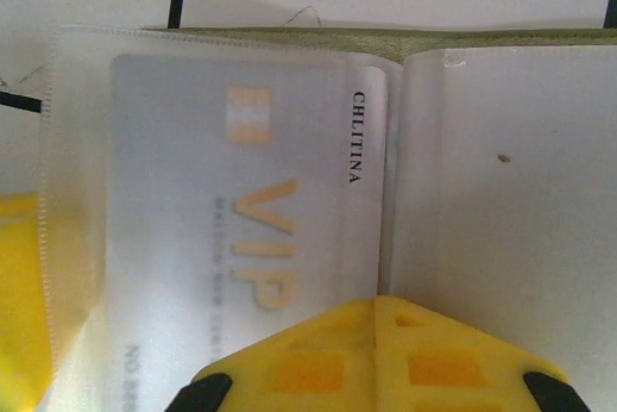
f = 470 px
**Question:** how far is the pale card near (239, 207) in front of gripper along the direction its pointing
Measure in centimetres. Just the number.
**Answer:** 1.0

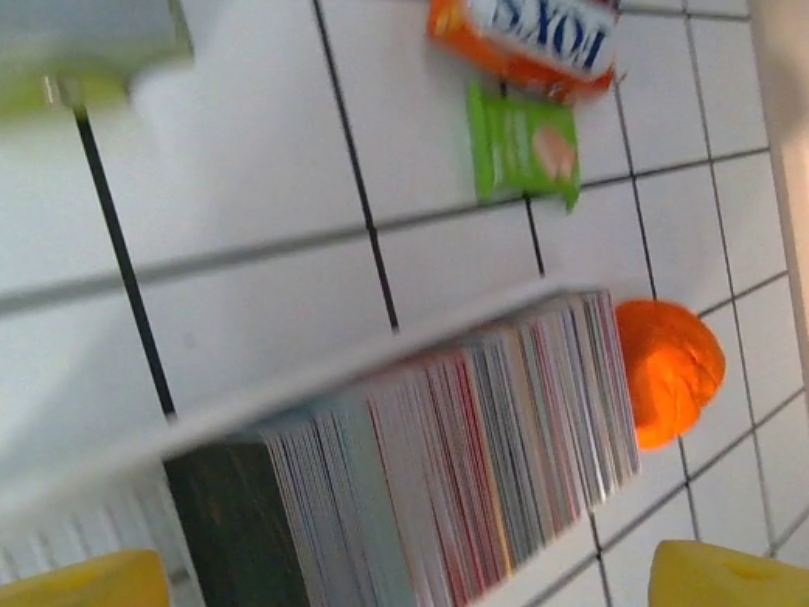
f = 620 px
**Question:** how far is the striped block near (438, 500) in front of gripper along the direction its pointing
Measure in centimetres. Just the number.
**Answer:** 8.9

